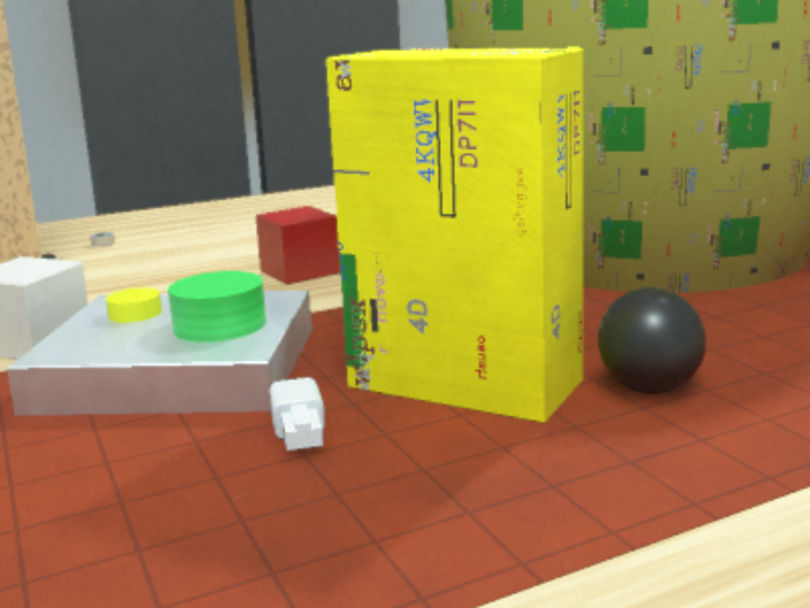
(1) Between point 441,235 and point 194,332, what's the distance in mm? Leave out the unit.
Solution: 107
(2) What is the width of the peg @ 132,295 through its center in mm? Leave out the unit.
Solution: 22
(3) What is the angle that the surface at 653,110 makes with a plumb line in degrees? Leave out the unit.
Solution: 8
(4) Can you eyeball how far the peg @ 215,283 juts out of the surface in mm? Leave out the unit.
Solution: 18
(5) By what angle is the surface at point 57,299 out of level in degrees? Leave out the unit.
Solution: 90
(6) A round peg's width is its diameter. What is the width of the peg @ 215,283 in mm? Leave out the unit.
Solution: 37
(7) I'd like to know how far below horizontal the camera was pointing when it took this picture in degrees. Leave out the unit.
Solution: 18
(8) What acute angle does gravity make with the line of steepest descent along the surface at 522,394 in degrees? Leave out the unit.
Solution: 0
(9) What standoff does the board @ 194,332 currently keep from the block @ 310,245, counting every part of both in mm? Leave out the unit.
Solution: 71
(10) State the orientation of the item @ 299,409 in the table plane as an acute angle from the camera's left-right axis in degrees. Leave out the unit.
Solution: 78
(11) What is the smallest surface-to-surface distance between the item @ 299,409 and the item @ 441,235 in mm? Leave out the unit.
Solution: 22
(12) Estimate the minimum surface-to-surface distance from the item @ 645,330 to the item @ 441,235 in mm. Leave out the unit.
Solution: 6
